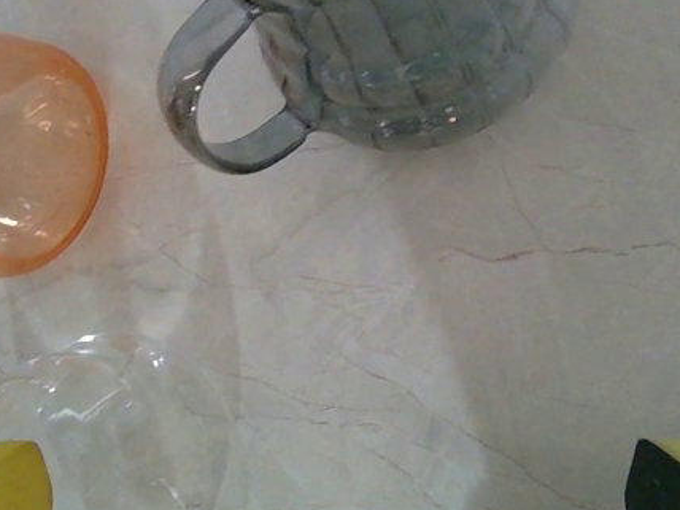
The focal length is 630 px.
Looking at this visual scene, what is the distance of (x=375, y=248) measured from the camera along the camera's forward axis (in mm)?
222

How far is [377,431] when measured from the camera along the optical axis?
0.216 m

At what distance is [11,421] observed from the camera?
27.3 cm

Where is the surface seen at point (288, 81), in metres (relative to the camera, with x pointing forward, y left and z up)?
(0.201, 0.017, 0.056)

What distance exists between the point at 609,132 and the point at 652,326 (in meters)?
0.062

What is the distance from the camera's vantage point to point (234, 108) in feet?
0.811

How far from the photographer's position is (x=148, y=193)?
258 millimetres

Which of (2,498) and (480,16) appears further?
(480,16)

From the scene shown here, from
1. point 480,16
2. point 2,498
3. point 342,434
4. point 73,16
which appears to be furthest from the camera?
point 73,16

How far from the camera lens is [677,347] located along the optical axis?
0.611 ft

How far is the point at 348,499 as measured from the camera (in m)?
0.217

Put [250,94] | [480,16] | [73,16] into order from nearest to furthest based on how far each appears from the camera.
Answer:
1. [480,16]
2. [250,94]
3. [73,16]

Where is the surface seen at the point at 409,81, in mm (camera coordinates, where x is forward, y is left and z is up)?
(174, -19, 49)

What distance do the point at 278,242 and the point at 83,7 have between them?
0.497 ft

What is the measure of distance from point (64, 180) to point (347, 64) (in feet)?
0.539

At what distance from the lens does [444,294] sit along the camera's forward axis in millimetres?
212

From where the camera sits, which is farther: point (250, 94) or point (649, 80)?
point (250, 94)

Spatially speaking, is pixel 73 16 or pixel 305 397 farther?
pixel 73 16

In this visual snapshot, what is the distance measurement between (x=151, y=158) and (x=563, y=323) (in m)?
0.173

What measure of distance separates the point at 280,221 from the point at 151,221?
5.9cm

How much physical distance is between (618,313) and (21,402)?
0.244 metres

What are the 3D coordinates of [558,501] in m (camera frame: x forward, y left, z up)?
(0.194, -0.067, -0.076)

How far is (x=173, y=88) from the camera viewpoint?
0.528 ft
